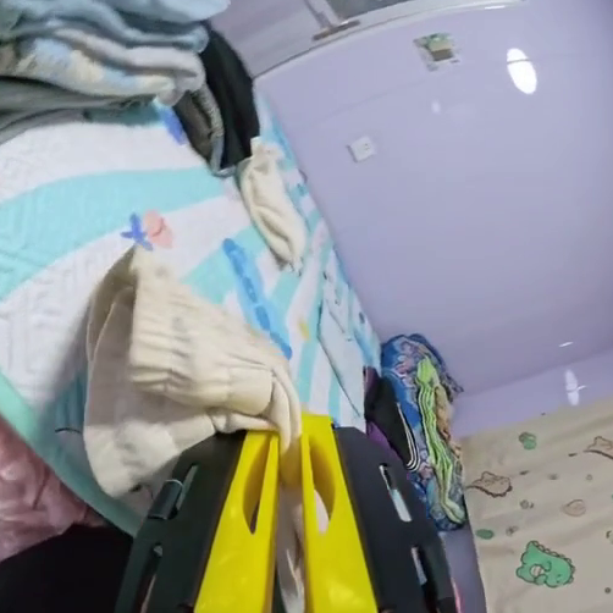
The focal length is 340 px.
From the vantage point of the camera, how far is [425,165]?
196.5 cm

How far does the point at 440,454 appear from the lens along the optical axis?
1.519 metres

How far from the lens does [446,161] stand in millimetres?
1937

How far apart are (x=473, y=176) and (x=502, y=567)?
2185mm

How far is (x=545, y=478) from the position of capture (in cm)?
153.9

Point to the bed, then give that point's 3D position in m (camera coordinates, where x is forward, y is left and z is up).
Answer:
(21, 231), at (0.250, 0.251, 0.088)

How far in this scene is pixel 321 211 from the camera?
2135 mm

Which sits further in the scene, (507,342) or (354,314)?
(507,342)

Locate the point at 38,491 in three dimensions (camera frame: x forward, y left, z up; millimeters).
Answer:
(228, 257, -154)

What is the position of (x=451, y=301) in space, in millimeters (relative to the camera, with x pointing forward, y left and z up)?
(2280, -986, 77)

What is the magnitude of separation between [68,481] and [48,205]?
10.52 inches

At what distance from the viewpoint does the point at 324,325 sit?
1.121 m

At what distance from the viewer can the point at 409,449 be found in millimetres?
1313

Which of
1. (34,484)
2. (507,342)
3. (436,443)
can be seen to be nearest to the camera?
(34,484)

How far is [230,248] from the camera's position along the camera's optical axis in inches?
27.56

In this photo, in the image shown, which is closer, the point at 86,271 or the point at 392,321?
the point at 86,271

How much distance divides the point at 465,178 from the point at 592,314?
1.434 metres

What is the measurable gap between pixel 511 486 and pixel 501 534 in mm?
331

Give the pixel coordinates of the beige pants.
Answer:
(174, 371)
